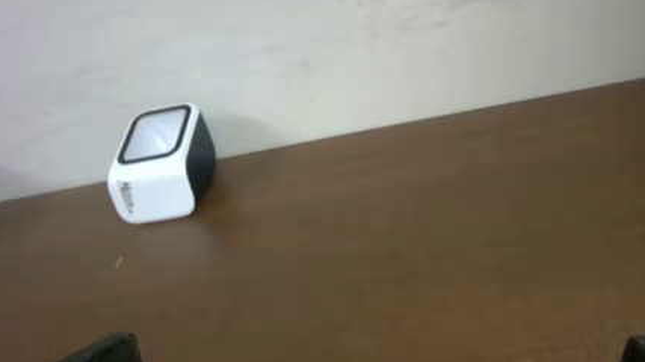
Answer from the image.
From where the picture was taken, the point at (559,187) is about 42 centimeters away.
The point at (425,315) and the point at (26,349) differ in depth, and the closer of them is the point at (425,315).
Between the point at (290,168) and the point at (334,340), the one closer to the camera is the point at (334,340).
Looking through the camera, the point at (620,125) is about 48 centimeters away.
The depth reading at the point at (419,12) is 55 centimeters.
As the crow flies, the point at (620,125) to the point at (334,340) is 37 centimeters.
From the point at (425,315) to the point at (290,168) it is 30 centimeters.
